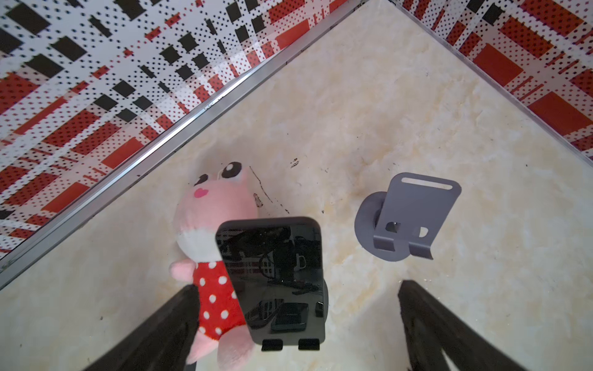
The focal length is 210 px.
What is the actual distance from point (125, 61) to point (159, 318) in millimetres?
327

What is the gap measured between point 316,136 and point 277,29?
0.663 ft

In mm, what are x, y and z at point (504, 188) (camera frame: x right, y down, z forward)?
(274, 9, 278)

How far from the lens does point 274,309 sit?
0.176m

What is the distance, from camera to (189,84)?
1.158ft

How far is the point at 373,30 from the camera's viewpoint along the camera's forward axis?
0.353 meters

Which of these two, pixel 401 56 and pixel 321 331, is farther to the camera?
pixel 401 56

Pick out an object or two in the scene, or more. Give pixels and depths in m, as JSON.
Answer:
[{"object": "empty grey sheet-metal stand", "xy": [408, 218], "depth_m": 0.206}, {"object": "black glossy-screened smartphone", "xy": [275, 282], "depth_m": 0.157}, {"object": "red white-dotted dress", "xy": [214, 306], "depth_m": 0.217}]

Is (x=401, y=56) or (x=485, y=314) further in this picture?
(x=401, y=56)

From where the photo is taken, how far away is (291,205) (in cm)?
29.9

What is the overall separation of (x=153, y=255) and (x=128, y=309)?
0.233 ft

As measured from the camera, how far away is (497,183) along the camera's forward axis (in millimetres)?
280

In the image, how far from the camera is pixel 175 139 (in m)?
0.363

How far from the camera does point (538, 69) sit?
309mm

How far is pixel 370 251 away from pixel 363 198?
0.222 feet

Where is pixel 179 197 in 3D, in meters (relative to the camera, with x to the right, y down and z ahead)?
(-0.186, 0.023, 0.317)

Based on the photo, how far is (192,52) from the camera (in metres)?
0.315

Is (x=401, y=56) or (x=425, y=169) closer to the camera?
(x=425, y=169)
